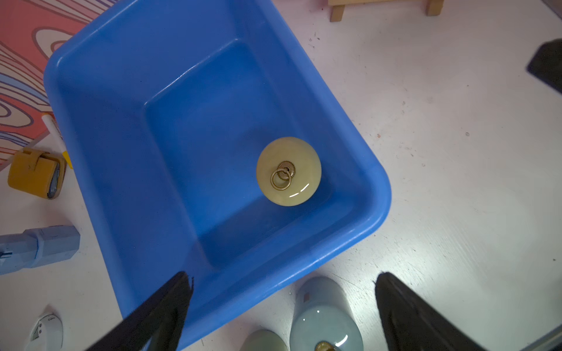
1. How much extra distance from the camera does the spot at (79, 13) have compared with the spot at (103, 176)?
7 centimeters
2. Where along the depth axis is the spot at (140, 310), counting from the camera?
7 centimeters
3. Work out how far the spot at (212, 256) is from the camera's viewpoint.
33 centimeters
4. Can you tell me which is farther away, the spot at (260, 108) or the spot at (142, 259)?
the spot at (260, 108)
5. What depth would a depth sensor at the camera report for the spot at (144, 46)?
30 centimeters
